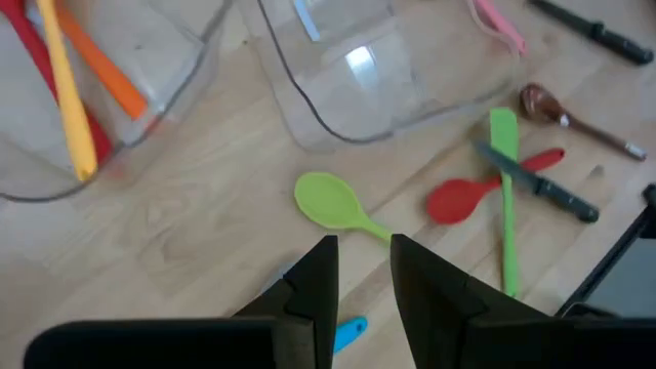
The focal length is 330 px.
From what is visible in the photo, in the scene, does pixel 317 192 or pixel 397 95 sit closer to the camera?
pixel 317 192

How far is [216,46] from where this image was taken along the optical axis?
0.280 m

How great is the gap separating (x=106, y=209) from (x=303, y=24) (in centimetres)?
22.8

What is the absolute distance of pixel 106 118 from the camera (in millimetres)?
250

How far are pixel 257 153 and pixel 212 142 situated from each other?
3.7 cm

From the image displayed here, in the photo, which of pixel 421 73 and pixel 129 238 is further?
pixel 421 73

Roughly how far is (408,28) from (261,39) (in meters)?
0.151

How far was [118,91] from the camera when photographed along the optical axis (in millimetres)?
250

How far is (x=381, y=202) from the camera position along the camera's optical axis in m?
0.314

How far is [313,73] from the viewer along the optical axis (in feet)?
0.997

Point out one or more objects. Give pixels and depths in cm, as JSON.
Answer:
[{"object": "blue spatula", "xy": [349, 331], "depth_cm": 28.8}]

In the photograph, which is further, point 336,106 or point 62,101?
point 336,106

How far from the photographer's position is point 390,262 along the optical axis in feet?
1.023

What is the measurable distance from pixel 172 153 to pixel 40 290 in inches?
5.15

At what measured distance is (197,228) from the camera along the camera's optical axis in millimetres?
265

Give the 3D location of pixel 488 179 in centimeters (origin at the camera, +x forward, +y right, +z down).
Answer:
(34.9, 16.7, -0.9)

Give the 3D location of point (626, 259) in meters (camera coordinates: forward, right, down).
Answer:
(0.409, 0.369, 0.089)

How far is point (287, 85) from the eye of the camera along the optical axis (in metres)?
0.296
